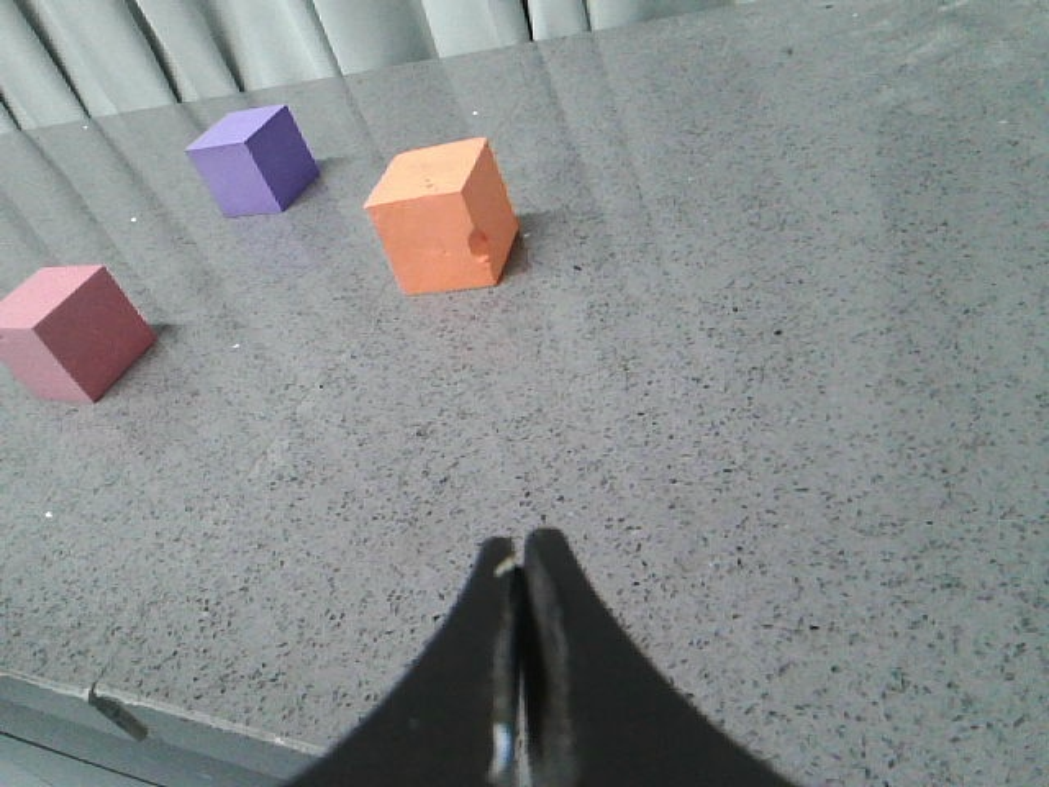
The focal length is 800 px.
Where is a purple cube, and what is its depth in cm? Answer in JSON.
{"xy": [253, 159], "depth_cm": 59.5}
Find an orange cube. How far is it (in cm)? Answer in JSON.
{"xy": [438, 209], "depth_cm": 42.9}
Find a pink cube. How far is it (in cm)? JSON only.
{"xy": [74, 332], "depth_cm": 47.1}
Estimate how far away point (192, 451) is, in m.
0.421
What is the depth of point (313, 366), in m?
0.448
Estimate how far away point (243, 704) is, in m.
0.295
